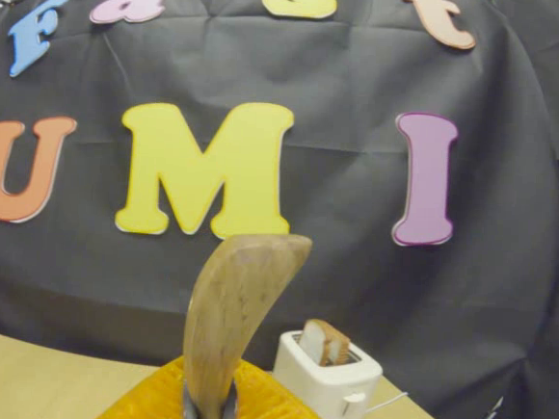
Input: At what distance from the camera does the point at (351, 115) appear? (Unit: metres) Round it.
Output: Around 0.63 m.
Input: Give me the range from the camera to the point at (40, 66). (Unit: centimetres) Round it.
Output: 63 cm from the camera.
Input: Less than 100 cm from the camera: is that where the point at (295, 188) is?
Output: yes
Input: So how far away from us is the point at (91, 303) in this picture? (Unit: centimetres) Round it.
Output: Estimated at 57 cm.
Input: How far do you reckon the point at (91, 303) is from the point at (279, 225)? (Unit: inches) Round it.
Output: Roughly 18 in.
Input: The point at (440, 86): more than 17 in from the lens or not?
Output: yes
